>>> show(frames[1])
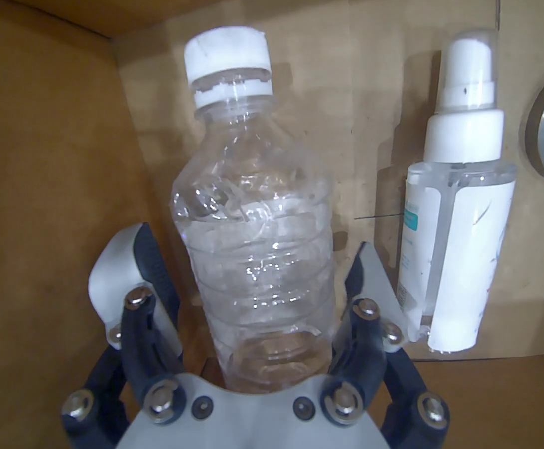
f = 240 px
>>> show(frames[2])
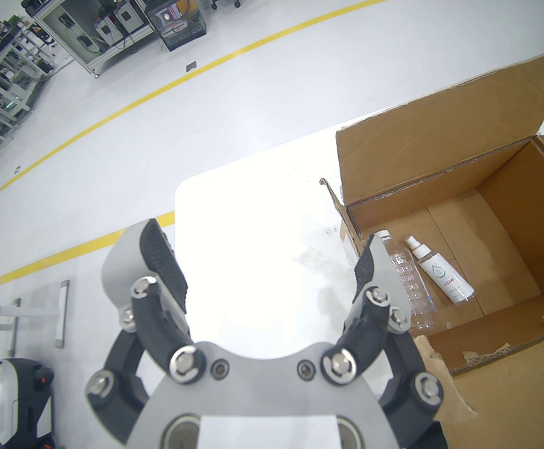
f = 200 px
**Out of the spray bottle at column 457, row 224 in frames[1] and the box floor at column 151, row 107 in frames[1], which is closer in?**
The spray bottle

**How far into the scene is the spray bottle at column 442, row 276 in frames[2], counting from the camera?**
33.8 cm

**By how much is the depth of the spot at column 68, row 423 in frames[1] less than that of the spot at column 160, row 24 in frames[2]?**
191.8 cm

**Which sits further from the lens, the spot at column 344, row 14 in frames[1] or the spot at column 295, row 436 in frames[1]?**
The spot at column 344, row 14 in frames[1]

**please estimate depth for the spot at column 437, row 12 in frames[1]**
9.9 cm

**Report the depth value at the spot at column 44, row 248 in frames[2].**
167.6 cm

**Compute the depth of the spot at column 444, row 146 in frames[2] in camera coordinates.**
24.6 cm

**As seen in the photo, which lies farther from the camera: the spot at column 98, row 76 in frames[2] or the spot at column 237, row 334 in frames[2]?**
The spot at column 98, row 76 in frames[2]

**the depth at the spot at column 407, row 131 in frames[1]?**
11.7 cm

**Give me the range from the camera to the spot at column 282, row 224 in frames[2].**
49.1 cm

